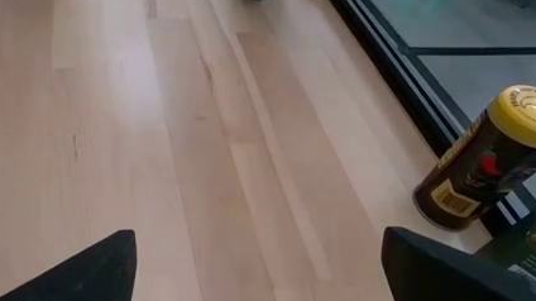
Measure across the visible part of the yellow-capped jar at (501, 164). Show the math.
Real span: about 4.7 cm
Opposite edges: (468, 131), (520, 182)
Span in pixels = sqrt((520 - 468)^2 + (182 - 131)^2) = 73 px
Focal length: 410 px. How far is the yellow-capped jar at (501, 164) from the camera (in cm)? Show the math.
Distance from the camera = focal length * real span / span in pixels = 410 * 4.7 / 73 = 26.4 cm
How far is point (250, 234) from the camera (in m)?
0.294
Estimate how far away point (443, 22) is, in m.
2.343
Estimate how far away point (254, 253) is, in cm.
28.5
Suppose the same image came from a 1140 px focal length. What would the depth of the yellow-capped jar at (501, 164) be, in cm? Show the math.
Distance from the camera = focal length * real span / span in pixels = 1140 * 4.7 / 73 = 73.4 cm
